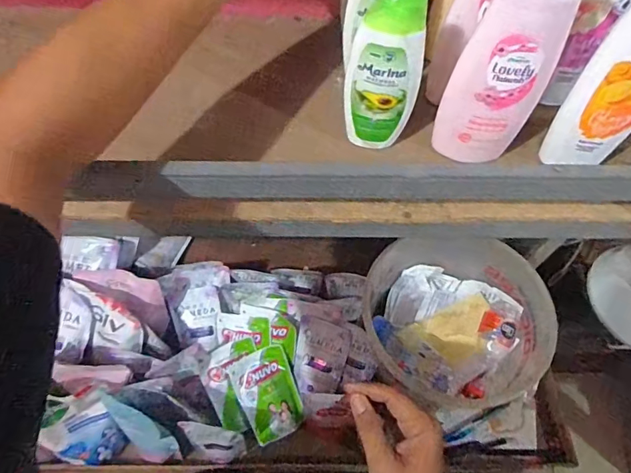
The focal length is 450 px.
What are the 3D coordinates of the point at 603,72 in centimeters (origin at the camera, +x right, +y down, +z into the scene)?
(24.0, -13.7, 37.9)

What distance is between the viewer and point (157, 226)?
0.457 meters

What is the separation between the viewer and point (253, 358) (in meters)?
0.727

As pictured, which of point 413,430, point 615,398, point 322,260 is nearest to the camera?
point 413,430

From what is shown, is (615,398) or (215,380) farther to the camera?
(615,398)

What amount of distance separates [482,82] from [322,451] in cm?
58.5

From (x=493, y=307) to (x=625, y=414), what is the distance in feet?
3.643

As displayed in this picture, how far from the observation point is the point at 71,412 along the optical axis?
641 millimetres

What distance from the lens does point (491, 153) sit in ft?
1.531

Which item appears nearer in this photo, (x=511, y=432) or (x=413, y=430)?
(x=413, y=430)

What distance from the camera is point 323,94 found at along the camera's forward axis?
526 millimetres

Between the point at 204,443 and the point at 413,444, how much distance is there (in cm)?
35.9

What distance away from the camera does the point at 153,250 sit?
0.828 metres

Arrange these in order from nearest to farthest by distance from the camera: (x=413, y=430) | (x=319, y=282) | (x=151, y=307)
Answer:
1. (x=413, y=430)
2. (x=151, y=307)
3. (x=319, y=282)

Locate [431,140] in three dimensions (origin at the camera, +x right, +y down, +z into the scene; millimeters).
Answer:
(123, -103, 485)

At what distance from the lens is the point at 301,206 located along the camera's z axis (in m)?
0.448

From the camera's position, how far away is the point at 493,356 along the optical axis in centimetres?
68.5

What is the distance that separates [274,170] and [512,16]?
0.221 meters

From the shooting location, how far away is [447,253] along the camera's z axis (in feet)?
2.450

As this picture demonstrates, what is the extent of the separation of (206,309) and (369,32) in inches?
20.93

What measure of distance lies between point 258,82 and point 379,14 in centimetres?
20.5

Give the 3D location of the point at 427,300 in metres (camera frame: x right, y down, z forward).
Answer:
(0.192, 0.109, 0.774)
